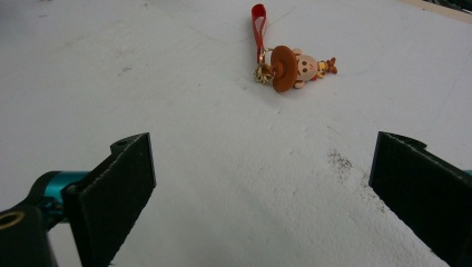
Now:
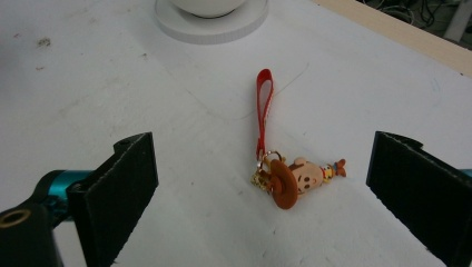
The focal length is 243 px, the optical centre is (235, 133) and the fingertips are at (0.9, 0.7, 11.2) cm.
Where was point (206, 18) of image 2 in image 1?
out of view
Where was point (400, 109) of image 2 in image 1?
[376, 32]
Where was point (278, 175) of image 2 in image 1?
[280, 59]
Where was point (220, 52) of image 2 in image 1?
[216, 1]
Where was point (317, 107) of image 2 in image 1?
[306, 32]
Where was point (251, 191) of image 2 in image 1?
[254, 87]
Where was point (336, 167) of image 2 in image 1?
[328, 64]
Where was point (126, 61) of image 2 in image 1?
[128, 9]
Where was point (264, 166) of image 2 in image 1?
[265, 60]
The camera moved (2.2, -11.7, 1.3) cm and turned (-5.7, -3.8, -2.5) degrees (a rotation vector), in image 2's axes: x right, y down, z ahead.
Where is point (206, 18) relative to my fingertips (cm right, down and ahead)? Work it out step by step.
Match in image 1: out of view, so can't triangulate
Estimated depth ≈ 32.2 cm
Right of the camera = (x − centre x) × depth / focal length = (206 − 235) × 32.2 / 243 = -3.8 cm
Down from the camera = (y − centre y) × depth / focal length = (18 − 133) × 32.2 / 243 = -15.2 cm
From the fingertips = (right, down, depth) − fingertips = (-3.8, -15.2, 32.2) − (0.9, 0.7, 11.2) = (-4.7, -15.9, 21.0) cm
Between the fingers? no
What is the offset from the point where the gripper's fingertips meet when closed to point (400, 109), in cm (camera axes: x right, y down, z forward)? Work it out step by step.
Match in image 1: (376, 32)
Lens distortion: small
Without the rotation = (376, 32) rotated by (5.7, 3.8, 2.5) degrees = (411, 4)
Parallax in y = 4 − 109 = -105 px
Pixels from centre = 4 − 133 = -129 px
Depth = (focal length × move down − pixels from centre × move ahead) / parallax = (243 × (-11.7) − (-129) × 1.3) / (-105) = (-2843.1 − (-167.7)) / (-105) = -2675.4 / (-105) = 25.5 cm
Right of the camera ≈ 17.5 cm
Down from the camera ≈ -2.5 cm
From the fingertips = (right, down, depth) − fingertips = (17.5, -2.5, 25.5) − (0.9, 0.7, 11.2) = (16.6, -3.2, 14.3) cm
Between the fingers? no
